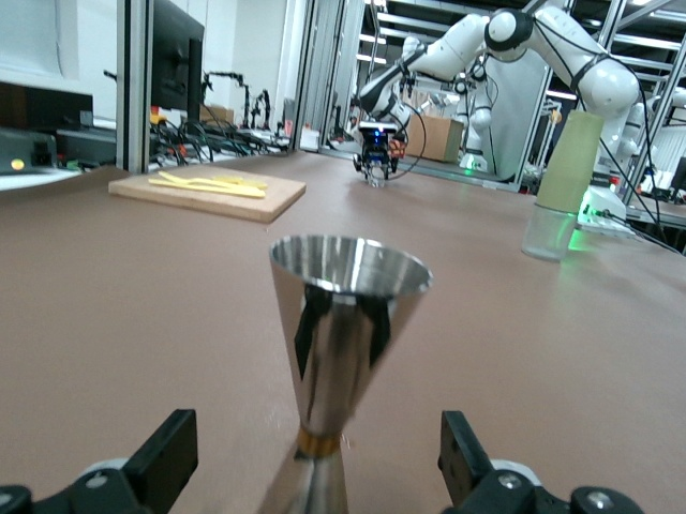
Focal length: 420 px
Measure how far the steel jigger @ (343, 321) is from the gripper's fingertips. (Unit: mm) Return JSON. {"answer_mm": 78}
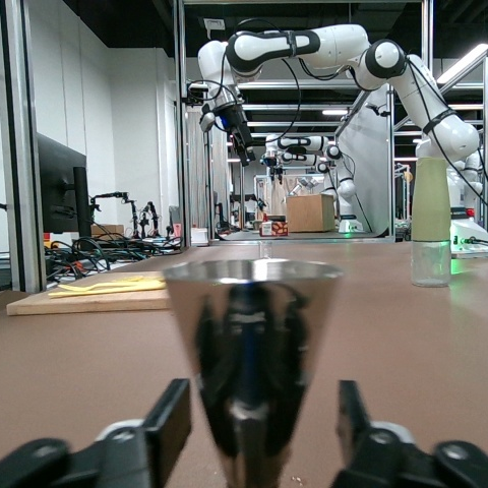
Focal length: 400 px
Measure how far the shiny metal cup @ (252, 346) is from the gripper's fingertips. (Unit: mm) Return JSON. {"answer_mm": 68}
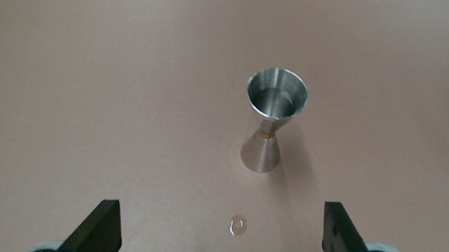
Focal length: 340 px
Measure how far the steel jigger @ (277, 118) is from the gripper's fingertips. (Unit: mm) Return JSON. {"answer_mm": 125}
